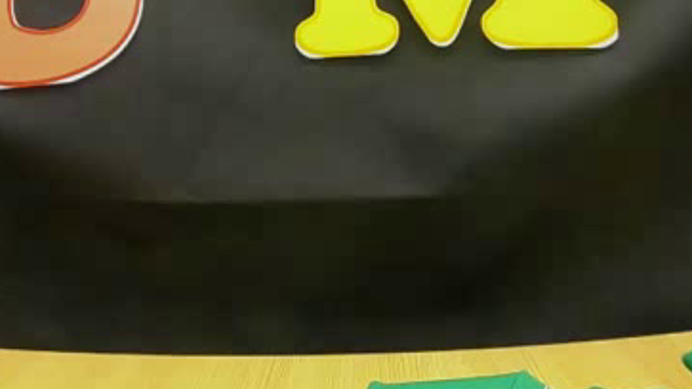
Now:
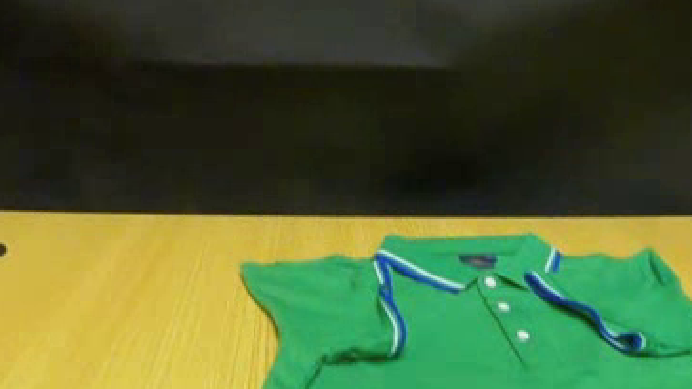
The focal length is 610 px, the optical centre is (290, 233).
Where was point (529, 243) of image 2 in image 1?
[520, 382]
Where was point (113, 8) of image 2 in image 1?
[98, 146]
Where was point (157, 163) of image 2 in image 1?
[151, 301]
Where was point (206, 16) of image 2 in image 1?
[188, 153]
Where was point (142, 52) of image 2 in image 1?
[128, 192]
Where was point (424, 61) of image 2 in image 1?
[413, 190]
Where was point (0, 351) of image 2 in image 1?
out of view
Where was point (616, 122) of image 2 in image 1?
[625, 236]
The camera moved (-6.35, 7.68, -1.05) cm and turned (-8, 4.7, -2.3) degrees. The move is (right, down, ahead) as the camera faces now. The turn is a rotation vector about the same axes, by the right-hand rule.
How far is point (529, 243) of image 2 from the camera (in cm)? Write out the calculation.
In image 1: (520, 382)
Lens distortion: too large to triangulate
Depth ≈ 49.7 cm
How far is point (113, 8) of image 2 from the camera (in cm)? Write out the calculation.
In image 1: (98, 146)
Lens distortion: too large to triangulate
Depth ≈ 61.3 cm
